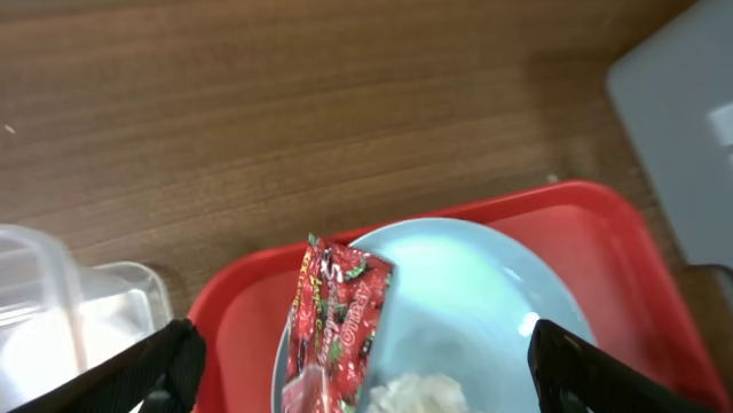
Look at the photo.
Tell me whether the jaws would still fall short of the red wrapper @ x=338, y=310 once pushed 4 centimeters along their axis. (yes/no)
Yes.
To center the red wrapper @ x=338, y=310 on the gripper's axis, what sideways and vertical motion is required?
1.5 centimeters to the left and 6.3 centimeters down.
